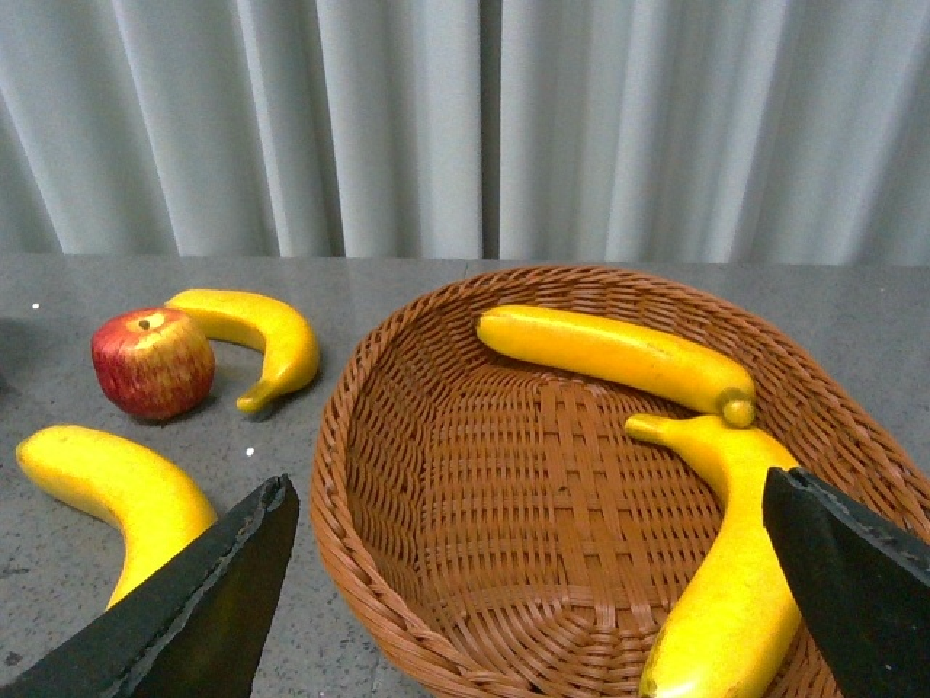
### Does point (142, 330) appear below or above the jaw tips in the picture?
above

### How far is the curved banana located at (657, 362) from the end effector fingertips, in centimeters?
27.6 centimeters

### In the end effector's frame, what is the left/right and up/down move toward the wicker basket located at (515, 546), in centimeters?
right: 1.5 centimeters, down: 14.9 centimeters

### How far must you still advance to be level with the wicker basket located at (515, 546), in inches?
4.7 inches

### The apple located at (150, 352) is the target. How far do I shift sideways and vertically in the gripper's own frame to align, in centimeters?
left: 20.6 centimeters, down: 10.9 centimeters

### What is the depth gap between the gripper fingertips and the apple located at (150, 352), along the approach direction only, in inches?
9.3 inches

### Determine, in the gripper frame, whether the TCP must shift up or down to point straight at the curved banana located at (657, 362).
down

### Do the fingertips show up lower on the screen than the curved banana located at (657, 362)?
yes

